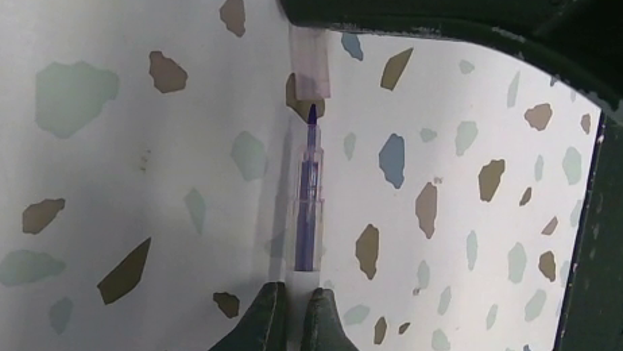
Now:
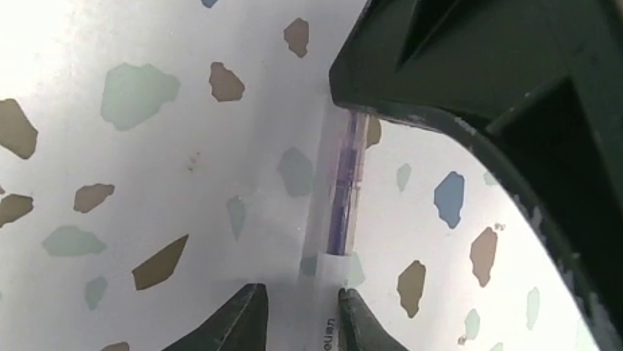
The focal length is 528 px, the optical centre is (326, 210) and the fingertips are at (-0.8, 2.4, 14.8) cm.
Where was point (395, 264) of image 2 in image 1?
[352, 231]
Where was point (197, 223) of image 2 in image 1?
[157, 224]
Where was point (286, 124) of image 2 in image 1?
[234, 109]
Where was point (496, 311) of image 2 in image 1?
[442, 258]
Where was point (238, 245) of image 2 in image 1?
[201, 239]
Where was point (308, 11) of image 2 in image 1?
out of view
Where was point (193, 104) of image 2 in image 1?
[136, 99]
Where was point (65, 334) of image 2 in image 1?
out of view
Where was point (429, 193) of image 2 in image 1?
[374, 158]
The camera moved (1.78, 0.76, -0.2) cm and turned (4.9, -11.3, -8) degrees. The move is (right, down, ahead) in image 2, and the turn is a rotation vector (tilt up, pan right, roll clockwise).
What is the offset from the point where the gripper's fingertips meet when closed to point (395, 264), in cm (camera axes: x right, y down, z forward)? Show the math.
Same point in image 1: (352, 231)
Lens distortion: small
Corrected for the turn = (352, 231) rotated by (-4.9, 11.3, 8) degrees = (453, 289)
Disparity in x = 453 − 395 = 58 px
Pixels from centre = 453 − 326 = 127 px
Depth = (focal length × move right − pixels from centre × move ahead) ÷ disparity = (528 × 1.78 − 127 × (-0.2)) ÷ 58 = (939.84 − (-25.4)) ÷ 58 = 965.24 ÷ 58 = 16.6 cm
Right of the camera = (x − centre x) × depth ÷ focal length = (395 − 326) × 16.6 ÷ 528 = 2.2 cm
Down from the camera = (y − centre y) × depth ÷ focal length = (264 − 210) × 16.6 ÷ 528 = 1.7 cm
Offset = (right, down, depth) − fingertips = (2.2, 1.7, 16.6) − (-0.8, 2.4, 14.8) = (3.0, -0.7, 1.8) cm
Between the fingers? no
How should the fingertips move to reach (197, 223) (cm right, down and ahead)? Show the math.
Same point in image 1: (157, 224)
Lens distortion: small
Corrected for the turn = (157, 224) rotated by (-4.9, 11.3, 8) degrees = (262, 252)
Disparity in x = 262 − 197 = 65 px
Pixels from centre = 262 − 326 = -64 px
Depth = (focal length × move right − pixels from centre × move ahead) ÷ disparity = (528 × 1.78 − (-64) × (-0.2)) ÷ 65 = (939.84 − 12.8) ÷ 65 = 927.04 ÷ 65 = 14.3 cm
Right of the camera = (x − centre x) × depth ÷ focal length = (197 − 326) × 14.3 ÷ 528 = -3.5 cm
Down from the camera = (y − centre y) × depth ÷ focal length = (223 − 210) × 14.3 ÷ 528 = 0.4 cm
Offset = (right, down, depth) − fingertips = (-3.5, 0.4, 14.3) − (-0.8, 2.4, 14.8) = (-2.7, -2.0, -0.5) cm
Between the fingers? maybe
